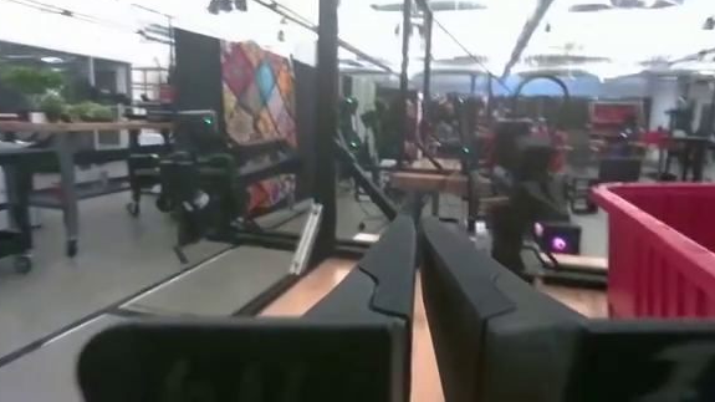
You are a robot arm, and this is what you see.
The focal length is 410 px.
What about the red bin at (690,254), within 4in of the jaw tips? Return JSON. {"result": false}
